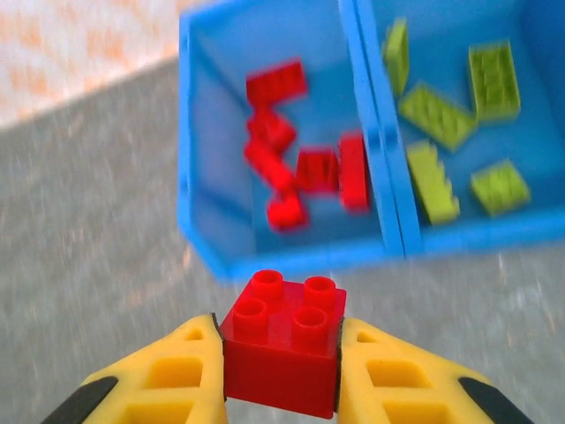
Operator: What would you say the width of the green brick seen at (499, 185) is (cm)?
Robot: 3.6 cm
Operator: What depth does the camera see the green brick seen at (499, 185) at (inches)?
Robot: 10.6 in
